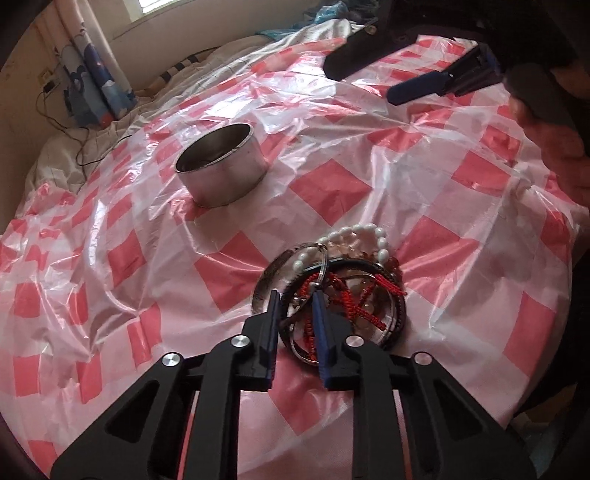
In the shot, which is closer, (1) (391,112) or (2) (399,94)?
(2) (399,94)

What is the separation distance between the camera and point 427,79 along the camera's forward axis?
0.406 ft

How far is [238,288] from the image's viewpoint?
17.5 cm

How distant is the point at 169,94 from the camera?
1.980 ft

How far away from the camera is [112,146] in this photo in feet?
1.65

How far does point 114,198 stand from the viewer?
296 millimetres

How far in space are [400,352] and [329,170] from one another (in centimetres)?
17.1

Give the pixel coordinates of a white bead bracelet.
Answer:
(364, 236)

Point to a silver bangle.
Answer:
(273, 273)

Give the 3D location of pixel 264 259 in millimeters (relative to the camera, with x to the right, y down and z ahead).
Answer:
(-24, 16, 186)

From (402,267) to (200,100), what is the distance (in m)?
0.61

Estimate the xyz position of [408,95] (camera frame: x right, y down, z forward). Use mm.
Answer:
(95, -119, 142)

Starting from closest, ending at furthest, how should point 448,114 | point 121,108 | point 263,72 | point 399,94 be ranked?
point 399,94
point 448,114
point 263,72
point 121,108

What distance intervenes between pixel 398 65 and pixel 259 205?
1.558ft

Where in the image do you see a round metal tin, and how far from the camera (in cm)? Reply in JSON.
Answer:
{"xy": [221, 166], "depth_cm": 19.9}

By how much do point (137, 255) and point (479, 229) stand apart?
0.33 metres

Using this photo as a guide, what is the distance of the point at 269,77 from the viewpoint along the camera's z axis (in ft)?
1.50

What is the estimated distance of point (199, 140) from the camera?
253mm

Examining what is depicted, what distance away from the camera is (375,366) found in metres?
0.06

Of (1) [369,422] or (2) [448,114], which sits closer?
(1) [369,422]

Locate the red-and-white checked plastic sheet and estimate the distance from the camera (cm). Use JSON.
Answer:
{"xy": [332, 155], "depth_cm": 22.4}
